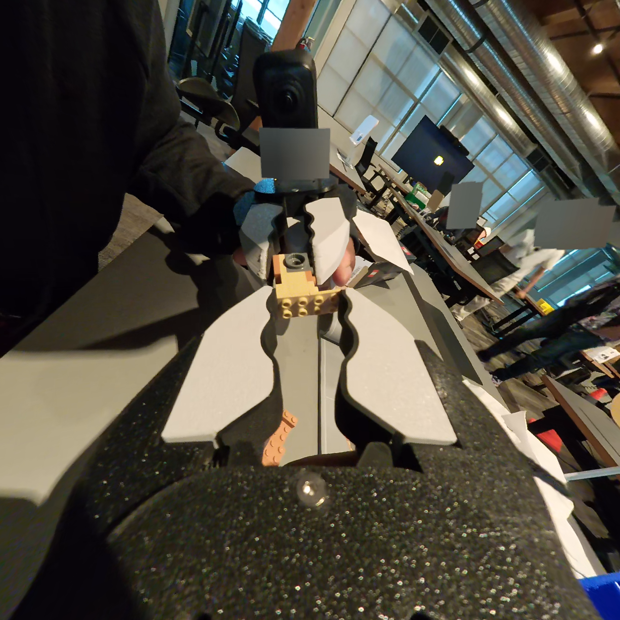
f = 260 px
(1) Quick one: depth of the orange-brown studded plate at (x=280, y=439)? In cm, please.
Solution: Depth: 22.8 centimetres.
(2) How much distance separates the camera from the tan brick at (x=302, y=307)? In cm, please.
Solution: 13.1 centimetres, roughly.
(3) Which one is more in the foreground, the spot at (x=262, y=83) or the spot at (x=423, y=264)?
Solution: The spot at (x=262, y=83) is the nearer one.
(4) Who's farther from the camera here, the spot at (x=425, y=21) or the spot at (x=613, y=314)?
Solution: Farther: the spot at (x=425, y=21)
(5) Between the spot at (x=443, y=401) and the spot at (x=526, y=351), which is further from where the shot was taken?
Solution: The spot at (x=526, y=351) is farther.
